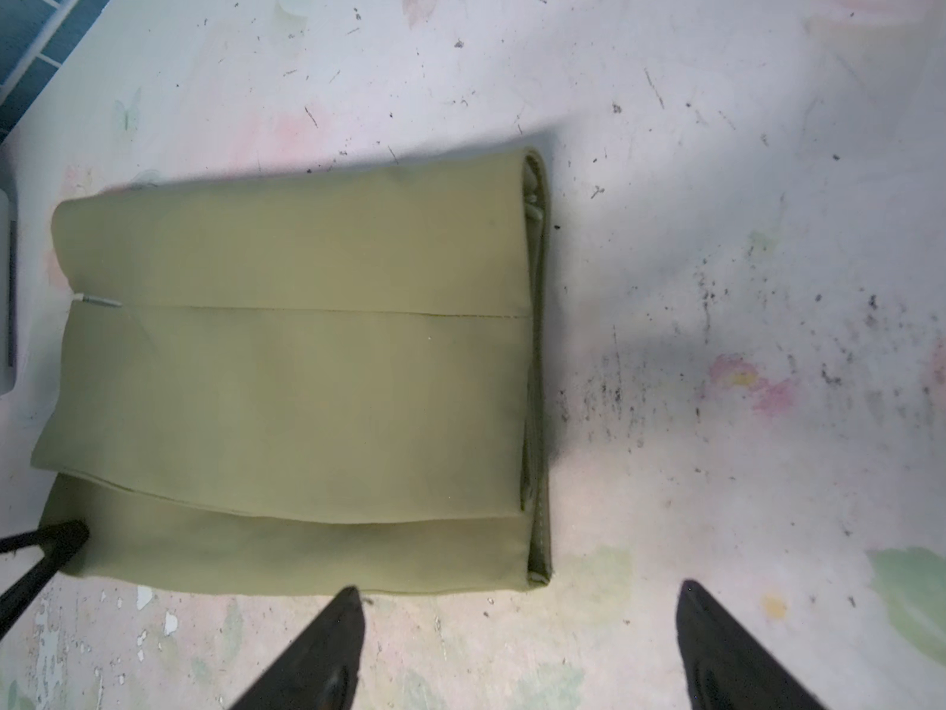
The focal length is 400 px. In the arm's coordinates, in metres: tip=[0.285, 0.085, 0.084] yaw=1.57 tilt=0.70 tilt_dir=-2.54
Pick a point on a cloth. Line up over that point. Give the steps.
Cloth: pixel (291, 436)
Spot straight below the gripper: (590, 526)
Gap right in the image ≈ -0.141 m
Gap up in the image ≈ 0.033 m
Image right, in the arm's axes = (cos(yaw), sin(yaw)) = (cos(1.57), sin(1.57)) = (0.001, 1.000)
Image up, in the arm's axes = (-sin(yaw), cos(yaw)) = (-1.000, 0.001)
Move = gap right × image right + gap up × image up = -0.141 × (0.001, 1.000) + 0.033 × (-1.000, 0.001) = (-0.033, -0.141) m
Target = tip + move = (0.285, 0.085) + (-0.033, -0.141) = (0.252, -0.056) m
Length of the move = √((-0.033)² + (-0.141)²) = 0.145 m
Lined up before the move (within 0.02 m)? 0.145 ≥ 0.02, so no
